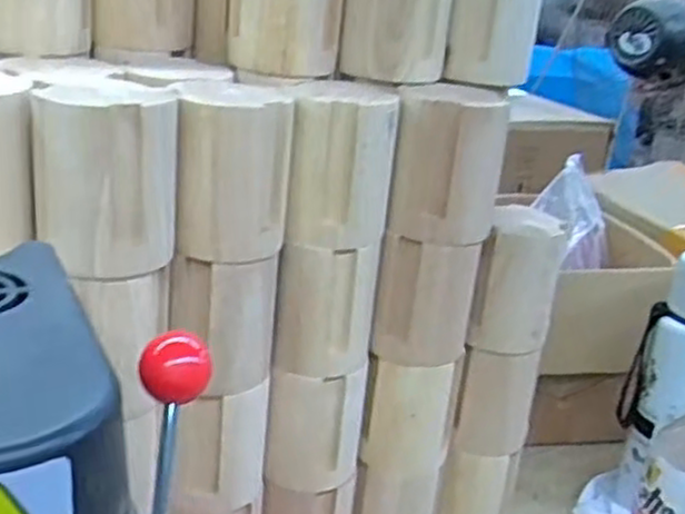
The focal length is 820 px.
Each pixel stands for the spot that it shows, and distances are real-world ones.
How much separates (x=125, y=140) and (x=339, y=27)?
0.216m

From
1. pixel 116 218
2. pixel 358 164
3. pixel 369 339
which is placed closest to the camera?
pixel 116 218

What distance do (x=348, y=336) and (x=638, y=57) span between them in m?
1.022

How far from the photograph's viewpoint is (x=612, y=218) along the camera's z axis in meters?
0.921

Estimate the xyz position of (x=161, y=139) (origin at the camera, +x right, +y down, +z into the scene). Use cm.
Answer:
(-10.2, -6.6, 46.0)

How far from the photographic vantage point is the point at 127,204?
1.498 feet

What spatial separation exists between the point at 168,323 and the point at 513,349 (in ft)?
0.898

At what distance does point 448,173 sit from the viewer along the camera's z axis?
558 mm

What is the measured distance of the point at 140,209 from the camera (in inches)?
18.17

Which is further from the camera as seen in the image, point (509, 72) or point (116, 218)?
point (509, 72)

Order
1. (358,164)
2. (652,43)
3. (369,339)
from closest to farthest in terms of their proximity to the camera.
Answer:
1. (358,164)
2. (369,339)
3. (652,43)

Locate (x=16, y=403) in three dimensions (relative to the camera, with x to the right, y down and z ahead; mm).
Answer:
(-91, 41, 228)

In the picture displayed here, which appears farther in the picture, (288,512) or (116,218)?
(288,512)

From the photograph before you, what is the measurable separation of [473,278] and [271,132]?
20.5 cm

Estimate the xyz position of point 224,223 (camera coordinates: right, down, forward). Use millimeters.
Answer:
(-72, -21, 499)

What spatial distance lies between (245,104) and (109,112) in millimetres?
86

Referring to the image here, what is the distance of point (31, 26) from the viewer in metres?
0.543

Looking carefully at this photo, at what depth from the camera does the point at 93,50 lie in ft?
1.964

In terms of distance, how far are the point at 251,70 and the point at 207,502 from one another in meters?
0.307

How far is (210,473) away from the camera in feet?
1.885

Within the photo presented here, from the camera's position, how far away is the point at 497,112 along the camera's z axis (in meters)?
0.539

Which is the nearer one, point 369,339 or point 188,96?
point 188,96

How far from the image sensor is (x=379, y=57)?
58.8cm
